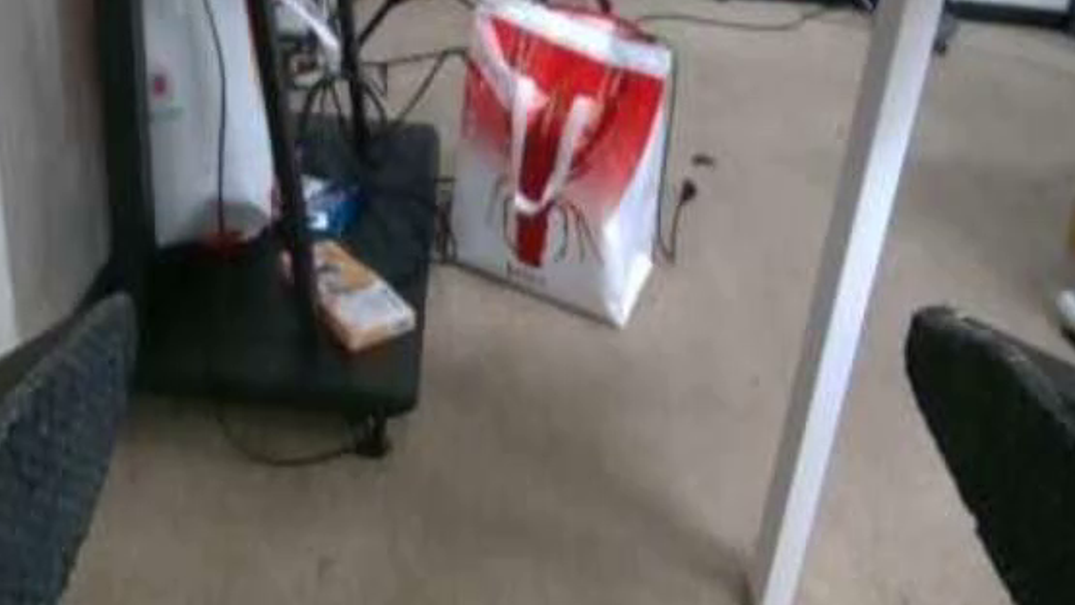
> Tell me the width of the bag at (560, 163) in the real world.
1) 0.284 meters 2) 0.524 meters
1
